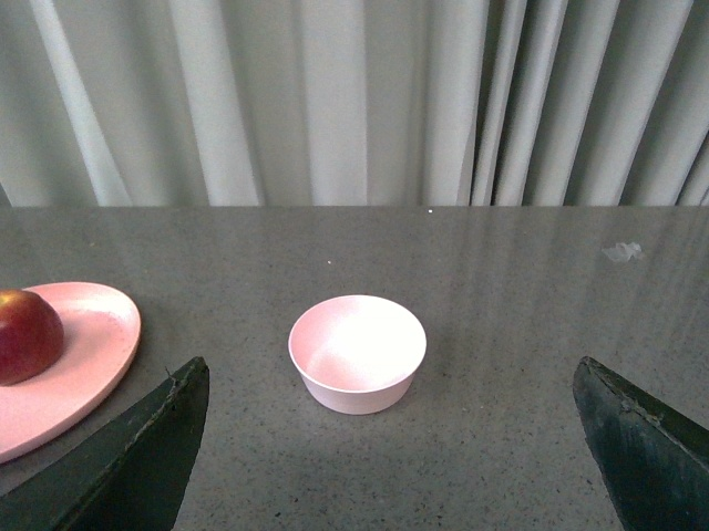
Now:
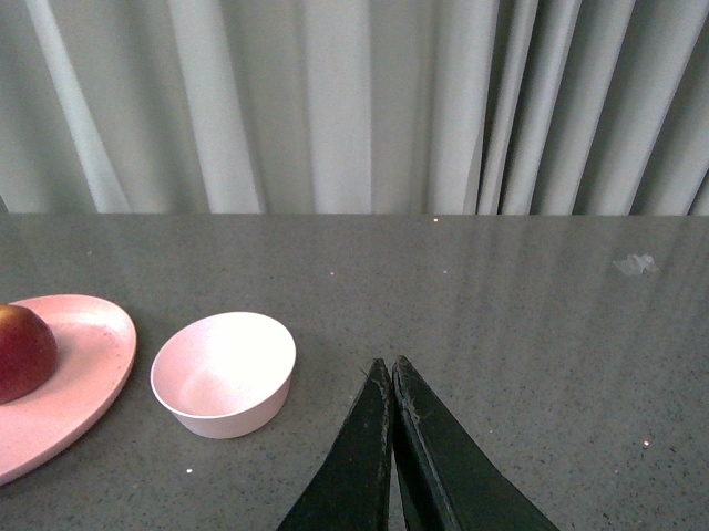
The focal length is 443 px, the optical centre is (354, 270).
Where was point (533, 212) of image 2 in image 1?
[525, 203]
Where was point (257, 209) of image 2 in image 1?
[256, 201]
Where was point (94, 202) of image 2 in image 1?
[96, 196]
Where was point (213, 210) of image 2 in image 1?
[212, 203]
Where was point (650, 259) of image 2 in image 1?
[638, 247]
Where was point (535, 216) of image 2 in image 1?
[527, 206]
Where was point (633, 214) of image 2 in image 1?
[622, 204]
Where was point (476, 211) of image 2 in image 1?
[470, 202]
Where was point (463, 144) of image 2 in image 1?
[456, 137]
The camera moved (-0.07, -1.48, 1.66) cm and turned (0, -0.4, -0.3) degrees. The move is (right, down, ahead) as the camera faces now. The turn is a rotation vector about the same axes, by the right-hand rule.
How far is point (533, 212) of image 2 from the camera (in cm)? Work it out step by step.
Match in image 1: (525, 203)
Lens distortion: small
With the camera's turn undone = (525, 203) rotated by (0, 0.4, 0.3) degrees = (529, 204)
Parallax in y = 204 - 212 = -8 px, too small to triangulate
Depth ~ 70.4 cm
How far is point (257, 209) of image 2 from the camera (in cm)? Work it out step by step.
Match in image 1: (256, 201)
Lens distortion: small
With the camera's turn undone = (256, 201) rotated by (0, 0.4, 0.3) degrees = (260, 201)
Parallax in y = 201 - 209 = -8 px, too small to triangulate
Depth ~ 71.1 cm
